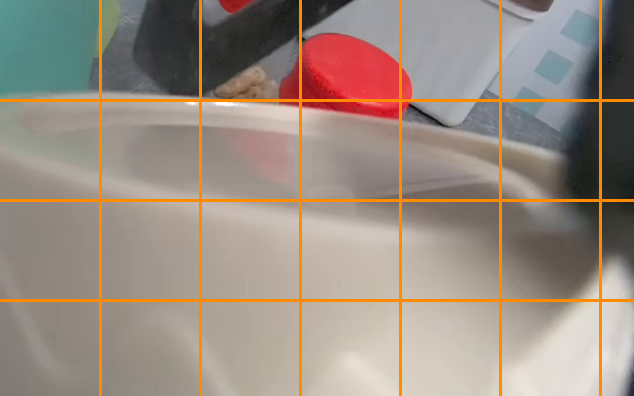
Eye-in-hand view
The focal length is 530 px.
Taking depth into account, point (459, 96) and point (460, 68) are 28 mm apart.
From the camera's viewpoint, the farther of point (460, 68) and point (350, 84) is point (460, 68).
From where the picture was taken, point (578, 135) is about 49 mm away.
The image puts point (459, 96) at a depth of 519 mm.
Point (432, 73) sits 515 mm from the camera.
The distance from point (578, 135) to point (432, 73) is 485 mm.
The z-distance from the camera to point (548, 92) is 665 mm.
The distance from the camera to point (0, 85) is 194 mm.
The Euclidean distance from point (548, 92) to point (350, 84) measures 469 mm.
